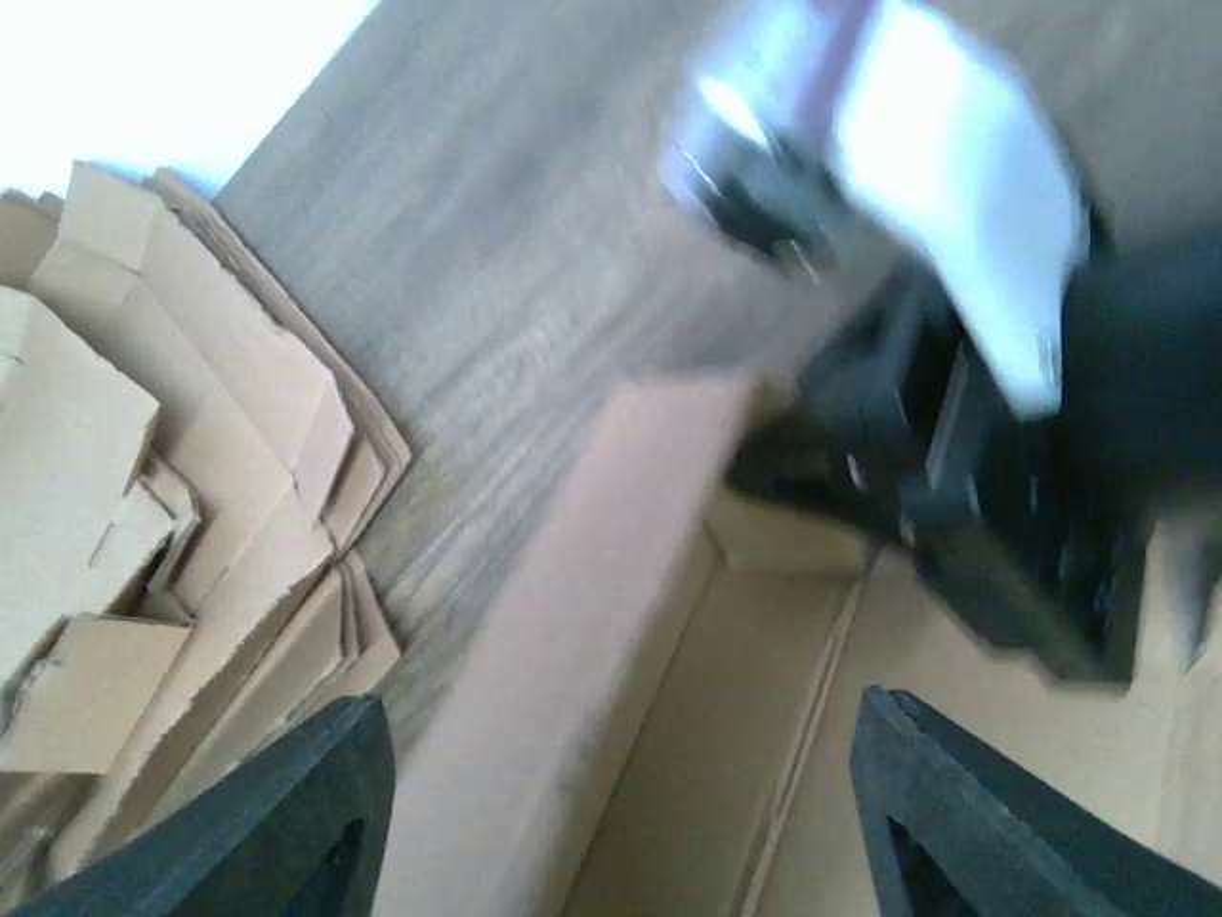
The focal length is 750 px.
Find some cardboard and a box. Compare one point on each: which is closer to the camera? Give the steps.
Cardboard: at (83, 698), depth ≈ 35.5 cm
Box: at (634, 753), depth ≈ 27.0 cm
Compare the depths: 27.0 < 35.5
Answer: box
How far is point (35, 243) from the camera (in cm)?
51.0
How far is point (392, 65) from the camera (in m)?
0.48
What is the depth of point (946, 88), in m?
0.12
